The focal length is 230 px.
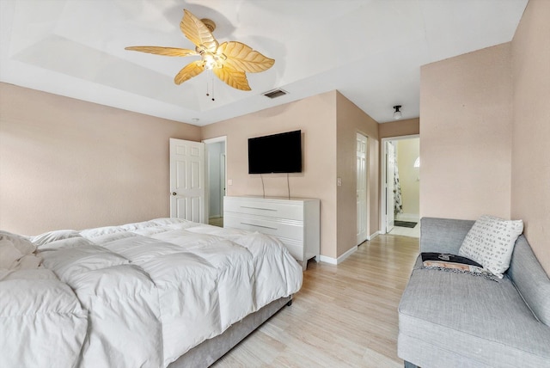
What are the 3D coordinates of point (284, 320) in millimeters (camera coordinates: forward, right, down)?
(1888, 75, 1132)

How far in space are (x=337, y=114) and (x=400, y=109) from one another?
143cm

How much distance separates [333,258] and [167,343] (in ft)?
7.94

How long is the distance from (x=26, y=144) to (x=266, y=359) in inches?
151

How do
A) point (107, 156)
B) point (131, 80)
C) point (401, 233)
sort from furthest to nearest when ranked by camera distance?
1. point (401, 233)
2. point (107, 156)
3. point (131, 80)

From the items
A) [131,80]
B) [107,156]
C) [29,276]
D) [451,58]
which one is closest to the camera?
[29,276]

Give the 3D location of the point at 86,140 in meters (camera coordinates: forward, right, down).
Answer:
(3.41, -2.83, -0.65)

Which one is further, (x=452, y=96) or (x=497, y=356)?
(x=452, y=96)

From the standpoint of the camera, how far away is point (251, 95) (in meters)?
3.25

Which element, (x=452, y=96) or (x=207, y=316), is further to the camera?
(x=452, y=96)

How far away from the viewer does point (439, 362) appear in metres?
1.10

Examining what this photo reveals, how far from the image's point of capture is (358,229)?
13.0 feet

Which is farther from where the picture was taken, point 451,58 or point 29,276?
point 451,58

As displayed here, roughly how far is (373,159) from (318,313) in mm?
3424

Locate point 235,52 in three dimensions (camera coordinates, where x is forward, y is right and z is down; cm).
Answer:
(192, -34, -112)

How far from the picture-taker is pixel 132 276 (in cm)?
111

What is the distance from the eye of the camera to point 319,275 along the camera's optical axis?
2.76 meters

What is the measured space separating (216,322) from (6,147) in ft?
11.6

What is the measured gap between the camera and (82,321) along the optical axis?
2.91 ft

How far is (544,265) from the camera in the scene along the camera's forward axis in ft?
4.14

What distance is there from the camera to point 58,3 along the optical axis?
6.49ft

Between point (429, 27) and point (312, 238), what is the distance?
2.47m

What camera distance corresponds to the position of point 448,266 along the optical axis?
1.62 meters
